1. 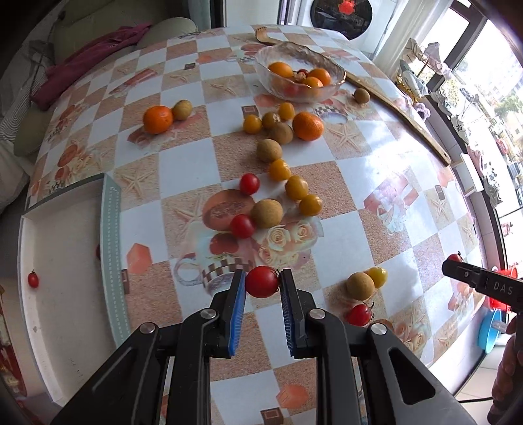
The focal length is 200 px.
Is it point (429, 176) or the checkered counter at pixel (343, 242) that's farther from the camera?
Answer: point (429, 176)
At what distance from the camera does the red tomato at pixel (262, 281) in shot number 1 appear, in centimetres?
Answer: about 11.2 cm
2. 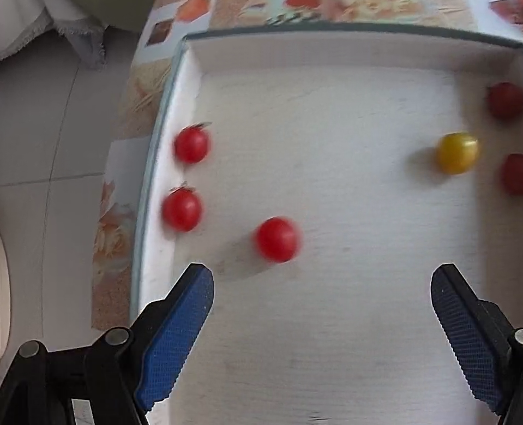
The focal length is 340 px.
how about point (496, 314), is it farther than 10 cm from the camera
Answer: nope
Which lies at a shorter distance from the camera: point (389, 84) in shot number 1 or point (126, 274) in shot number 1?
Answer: point (126, 274) in shot number 1
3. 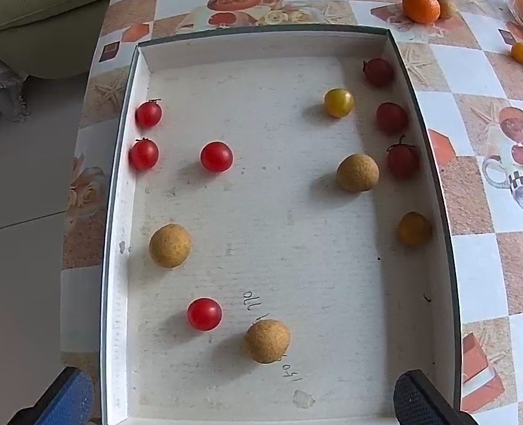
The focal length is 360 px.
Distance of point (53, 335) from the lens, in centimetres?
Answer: about 78.7 cm
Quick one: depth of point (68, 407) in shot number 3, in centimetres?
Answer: about 8.0 cm
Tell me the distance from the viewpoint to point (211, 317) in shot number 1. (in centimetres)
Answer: about 7.5 cm
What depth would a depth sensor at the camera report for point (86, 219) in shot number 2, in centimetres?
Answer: about 90.5 cm
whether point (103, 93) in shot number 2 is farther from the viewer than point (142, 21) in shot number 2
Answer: yep
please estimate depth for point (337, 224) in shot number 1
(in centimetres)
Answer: about 19.8 cm
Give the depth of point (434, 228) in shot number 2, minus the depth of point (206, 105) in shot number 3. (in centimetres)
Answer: -12.4 cm
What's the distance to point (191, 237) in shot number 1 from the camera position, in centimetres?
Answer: about 18.3 cm
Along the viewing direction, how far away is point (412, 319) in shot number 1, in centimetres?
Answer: about 17.1 cm
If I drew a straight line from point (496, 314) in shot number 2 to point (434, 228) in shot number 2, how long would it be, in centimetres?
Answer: about 9.1 cm
